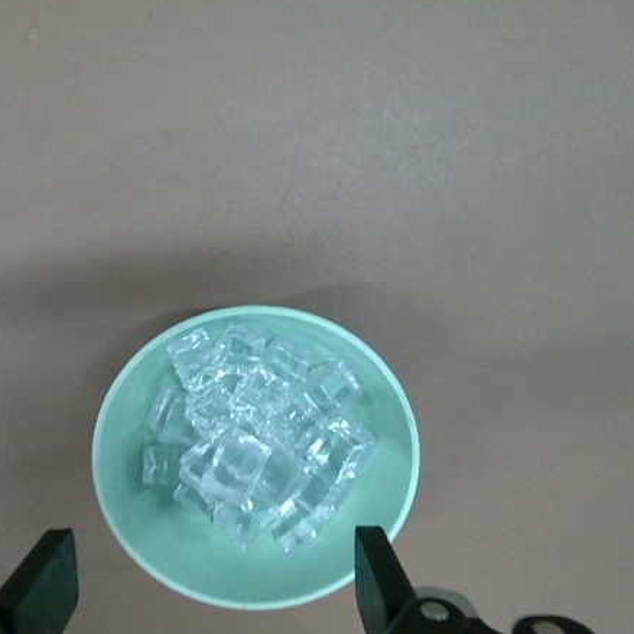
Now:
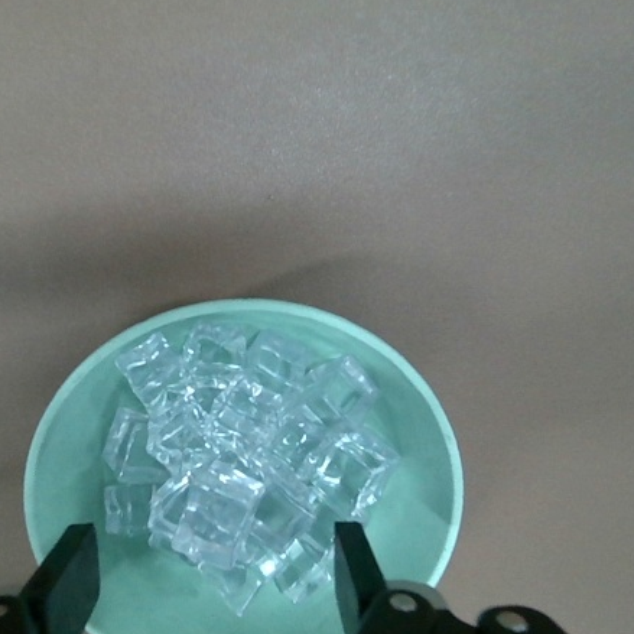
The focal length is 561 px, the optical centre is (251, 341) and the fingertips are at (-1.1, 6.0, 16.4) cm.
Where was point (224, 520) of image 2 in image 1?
[240, 470]
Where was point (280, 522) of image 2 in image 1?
[280, 484]
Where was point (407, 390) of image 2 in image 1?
[386, 388]
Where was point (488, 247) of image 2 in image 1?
[457, 286]
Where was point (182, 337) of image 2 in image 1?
[217, 334]
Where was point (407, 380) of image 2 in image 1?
[386, 380]
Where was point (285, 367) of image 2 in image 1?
[293, 363]
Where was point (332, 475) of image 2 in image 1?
[323, 454]
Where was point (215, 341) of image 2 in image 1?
[242, 339]
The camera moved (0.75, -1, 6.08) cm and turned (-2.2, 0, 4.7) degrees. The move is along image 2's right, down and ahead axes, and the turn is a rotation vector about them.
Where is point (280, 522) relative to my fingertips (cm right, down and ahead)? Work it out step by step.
Match in image 1: (280, 484)
Lens distortion: small
With the camera's turn undone = (280, 484) rotated by (2.2, 0, -4.7) degrees = (290, 458)
Shift in y = 458 - 522 = -64 px
Pixels from centre = 458 - 341 = 117 px
Depth = (focal length * move down - pixels from centre * move ahead) / shift = (561 * (-1) - 117 * 6.08) / (-64) = (-561 - 711.36) / (-64) = -1272.36 / (-64) = 19.9 cm
Right of the camera = (x - centre x) * depth / focal length = (280 - 251) * 19.9 / 561 = 1.0 cm
Down from the camera = (y - centre y) * depth / focal length = (522 - 341) * 19.9 / 561 = 6.4 cm
From the fingertips = (right, down, depth) - fingertips = (1.0, 6.4, 19.9) - (-1.1, 6.0, 16.4) = (2.1, 0.4, 3.5) cm
Is that point where the fingertips would close? no
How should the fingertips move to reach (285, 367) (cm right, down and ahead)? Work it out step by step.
Match in image 1: (293, 363)
Lens distortion: small
With the camera's turn undone = (293, 363) rotated by (2.2, 0, -4.7) degrees = (294, 338)
Shift in y = 338 - 367 = -29 px
Pixels from centre = 338 - 341 = -3 px
Depth = (focal length * move down - pixels from centre * move ahead) / shift = (561 * (-1) - (-3) * 6.08) / (-29) = (-561 - (-18.24)) / (-29) = -542.76 / (-29) = 18.7 cm
Right of the camera = (x - centre x) * depth / focal length = (285 - 251) * 18.7 / 561 = 1.1 cm
Down from the camera = (y - centre y) * depth / focal length = (367 - 341) * 18.7 / 561 = 0.9 cm
From the fingertips = (right, down, depth) - fingertips = (1.1, 0.9, 18.7) - (-1.1, 6.0, 16.4) = (2.2, -5.1, 2.3) cm
Is that point where the fingertips would close? no
